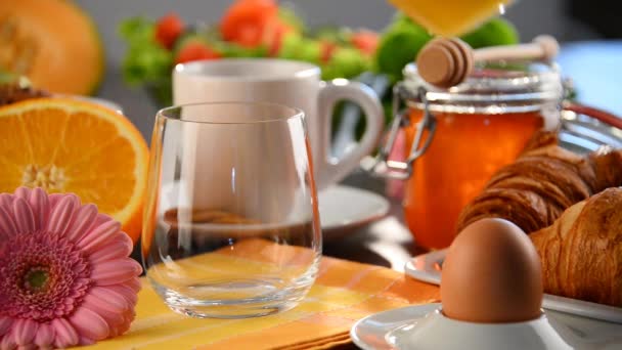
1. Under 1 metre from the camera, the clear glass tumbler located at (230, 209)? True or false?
true
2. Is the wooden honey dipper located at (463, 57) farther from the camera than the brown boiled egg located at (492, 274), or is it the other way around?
wooden honey dipper
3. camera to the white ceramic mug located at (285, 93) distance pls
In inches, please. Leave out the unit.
37.1
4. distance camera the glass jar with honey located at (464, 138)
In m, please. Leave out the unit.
0.910
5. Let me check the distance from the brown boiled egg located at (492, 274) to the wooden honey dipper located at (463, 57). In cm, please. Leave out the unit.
19.9
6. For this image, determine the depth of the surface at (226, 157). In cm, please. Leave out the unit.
75.5
